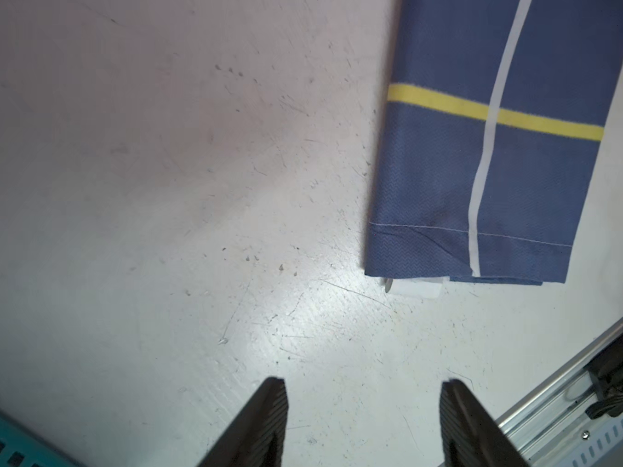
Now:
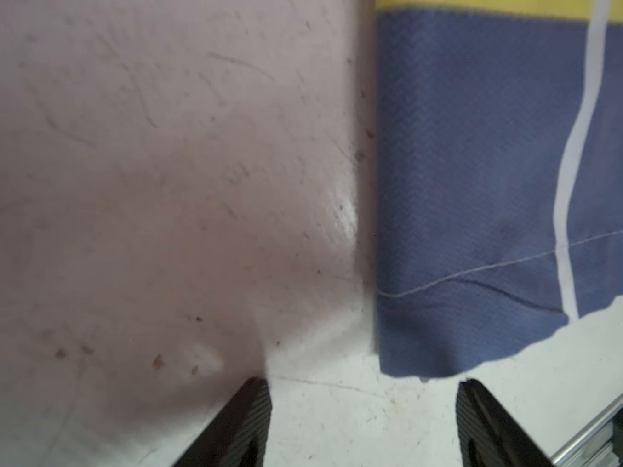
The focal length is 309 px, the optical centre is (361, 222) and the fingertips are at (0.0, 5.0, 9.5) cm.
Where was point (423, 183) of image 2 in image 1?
[396, 170]
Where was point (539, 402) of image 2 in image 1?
[506, 336]
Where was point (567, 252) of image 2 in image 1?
[476, 236]
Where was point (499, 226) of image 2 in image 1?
[436, 208]
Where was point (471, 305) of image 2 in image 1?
[415, 242]
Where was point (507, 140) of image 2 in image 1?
[441, 164]
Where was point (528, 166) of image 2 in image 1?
[453, 181]
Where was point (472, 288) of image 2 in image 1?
[417, 234]
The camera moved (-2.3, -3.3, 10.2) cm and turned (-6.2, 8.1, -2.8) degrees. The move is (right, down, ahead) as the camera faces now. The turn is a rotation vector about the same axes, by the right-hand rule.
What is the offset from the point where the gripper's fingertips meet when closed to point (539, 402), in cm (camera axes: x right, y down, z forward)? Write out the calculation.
In image 1: (506, 336)
Lens distortion: small
Corrected for the turn = (506, 336) rotated by (6.2, -8.1, 2.8) degrees = (448, 300)
Shift in y = 300 - 402 = -102 px
Pixels from centre = 300 - 222 = 78 px
Depth = (focal length * move down - pixels from centre * move ahead) / shift = (309 * (-3.3) - 78 * 10.2) / (-102) = (-1019.7 - 795.6) / (-102) = -1815.3 / (-102) = 17.8 cm
Right of the camera: about 10.3 cm
Down from the camera: about 9.8 cm
From the fingertips = (right, down, depth) - fingertips = (10.3, 9.8, 17.8) - (0.0, 5.0, 9.5) = (10.3, 4.8, 8.3) cm
Would the fingertips close on that exact spot? no
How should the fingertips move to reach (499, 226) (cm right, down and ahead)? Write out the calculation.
In image 1: (436, 208)
Lens distortion: small
Corrected for the turn = (436, 208) rotated by (6.2, -8.1, 2.8) degrees = (393, 177)
Shift in x = 393 - 499 = -106 px
Pixels from centre = 393 - 361 = 32 px
Depth = (focal length * move right - pixels from centre * move ahead) / shift = (309 * (-2.3) - 32 * 10.2) / (-106) = (-710.7 - 326.4) / (-106) = -1037.1 / (-106) = 9.8 cm
Right of the camera = (x - centre x) * depth / focal length = (499 - 361) * 9.8 / 309 = 4.4 cm
Down from the camera = (y - centre y) * depth / focal length = (226 - 222) * 9.8 / 309 = 0.1 cm
From the fingertips = (right, down, depth) - fingertips = (4.4, 0.1, 9.8) - (0.0, 5.0, 9.5) = (4.4, -4.9, 0.3) cm
Would the fingertips close on that exact spot? no
